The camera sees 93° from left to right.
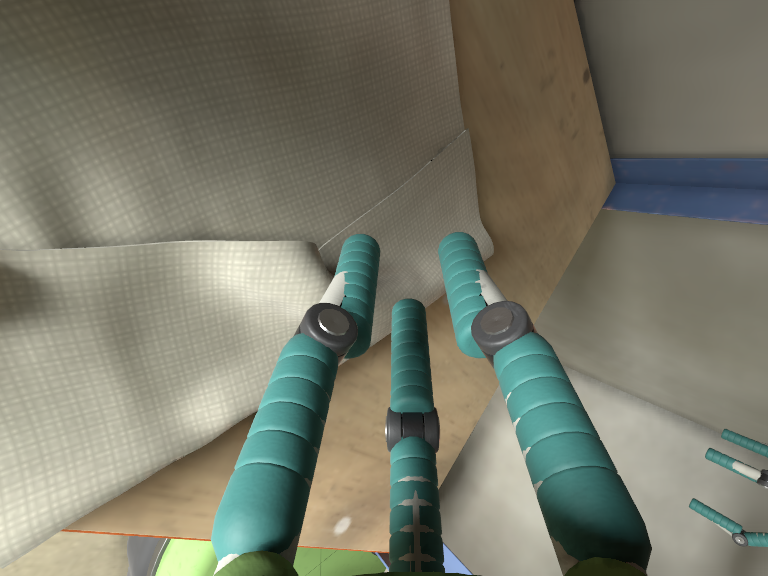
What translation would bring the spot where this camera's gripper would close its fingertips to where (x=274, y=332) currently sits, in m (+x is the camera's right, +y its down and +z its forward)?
(-0.067, 0.023, 0.062)

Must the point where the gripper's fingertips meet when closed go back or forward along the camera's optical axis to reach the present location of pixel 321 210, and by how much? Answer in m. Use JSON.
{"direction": "forward", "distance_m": 0.064}

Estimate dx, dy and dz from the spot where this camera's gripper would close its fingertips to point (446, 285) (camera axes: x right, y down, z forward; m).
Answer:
(0.010, -0.001, -0.016)

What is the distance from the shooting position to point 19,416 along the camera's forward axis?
13.8cm

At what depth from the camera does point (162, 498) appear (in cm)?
18.3

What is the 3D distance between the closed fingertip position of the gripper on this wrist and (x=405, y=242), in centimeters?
10.9

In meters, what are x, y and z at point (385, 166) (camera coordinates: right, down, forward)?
(0.001, -0.070, 0.210)

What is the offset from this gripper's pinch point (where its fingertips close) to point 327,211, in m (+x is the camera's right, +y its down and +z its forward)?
(-0.039, -0.042, 0.066)

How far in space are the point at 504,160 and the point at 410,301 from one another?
185mm

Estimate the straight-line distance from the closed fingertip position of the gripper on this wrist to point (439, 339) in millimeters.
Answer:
165

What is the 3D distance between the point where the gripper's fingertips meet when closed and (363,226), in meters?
0.091

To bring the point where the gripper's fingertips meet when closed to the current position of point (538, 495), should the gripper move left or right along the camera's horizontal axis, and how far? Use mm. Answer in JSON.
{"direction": "right", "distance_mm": 17}

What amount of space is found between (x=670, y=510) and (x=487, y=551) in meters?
0.491

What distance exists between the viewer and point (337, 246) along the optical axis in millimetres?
203

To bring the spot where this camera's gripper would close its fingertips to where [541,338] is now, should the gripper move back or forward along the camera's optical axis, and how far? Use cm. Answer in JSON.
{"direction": "back", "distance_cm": 4.8}

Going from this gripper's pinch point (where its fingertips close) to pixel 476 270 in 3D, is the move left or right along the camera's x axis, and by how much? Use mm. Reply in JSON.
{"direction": "right", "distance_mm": 19}

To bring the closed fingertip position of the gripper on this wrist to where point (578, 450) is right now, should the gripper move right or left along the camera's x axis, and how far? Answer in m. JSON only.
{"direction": "right", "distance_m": 0.023}

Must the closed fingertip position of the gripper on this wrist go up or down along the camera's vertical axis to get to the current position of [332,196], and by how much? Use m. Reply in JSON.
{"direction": "up", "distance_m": 0.050}

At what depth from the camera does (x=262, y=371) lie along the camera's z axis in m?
0.191

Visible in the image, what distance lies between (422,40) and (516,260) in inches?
7.53
